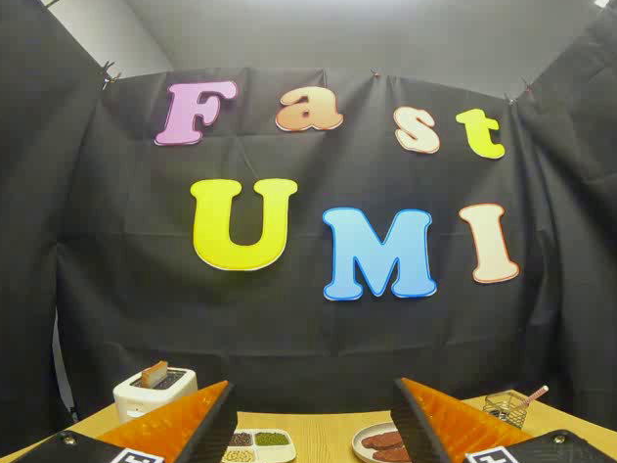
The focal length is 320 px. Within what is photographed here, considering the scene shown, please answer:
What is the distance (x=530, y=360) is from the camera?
0.798m

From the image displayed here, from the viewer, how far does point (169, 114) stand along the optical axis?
98.8 cm

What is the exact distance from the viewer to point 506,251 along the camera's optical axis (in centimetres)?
91.9

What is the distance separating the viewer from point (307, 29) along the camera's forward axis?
64.52 inches

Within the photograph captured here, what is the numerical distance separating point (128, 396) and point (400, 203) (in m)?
0.906

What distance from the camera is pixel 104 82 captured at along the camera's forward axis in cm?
98.9

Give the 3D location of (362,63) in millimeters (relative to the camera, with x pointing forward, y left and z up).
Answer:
(1720, -320, 1210)

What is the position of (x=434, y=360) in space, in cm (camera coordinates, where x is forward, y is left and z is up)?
(81.4, -37.0, -42.7)

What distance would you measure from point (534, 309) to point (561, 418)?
0.514 meters

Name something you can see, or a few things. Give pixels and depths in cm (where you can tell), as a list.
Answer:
- white toaster (153, 397): 43.1 cm
- wire basket (510, 406)

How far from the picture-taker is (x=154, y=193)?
90.3 centimetres

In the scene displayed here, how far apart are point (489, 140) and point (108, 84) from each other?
154.0cm

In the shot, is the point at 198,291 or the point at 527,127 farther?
the point at 527,127

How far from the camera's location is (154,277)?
835 mm

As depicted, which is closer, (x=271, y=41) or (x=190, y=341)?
(x=190, y=341)

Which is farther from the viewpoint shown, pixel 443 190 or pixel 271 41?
pixel 271 41

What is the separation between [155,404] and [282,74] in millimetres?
1207

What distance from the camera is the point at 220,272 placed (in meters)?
0.858
